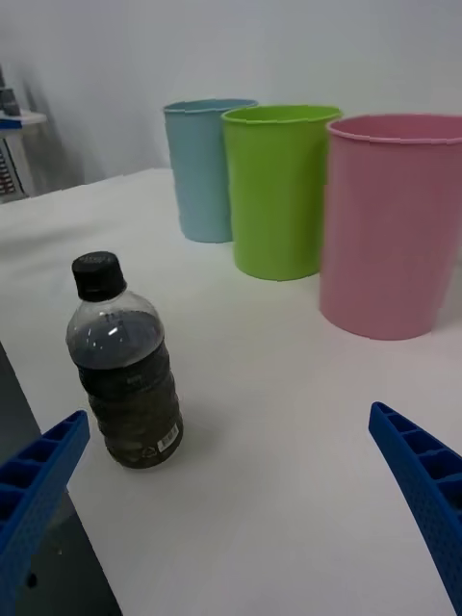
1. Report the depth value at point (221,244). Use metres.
0.69
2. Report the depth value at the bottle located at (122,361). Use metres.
0.25
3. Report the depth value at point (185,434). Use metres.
0.35
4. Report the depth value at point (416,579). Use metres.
0.24
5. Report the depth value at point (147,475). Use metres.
0.31
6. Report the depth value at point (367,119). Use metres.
0.44
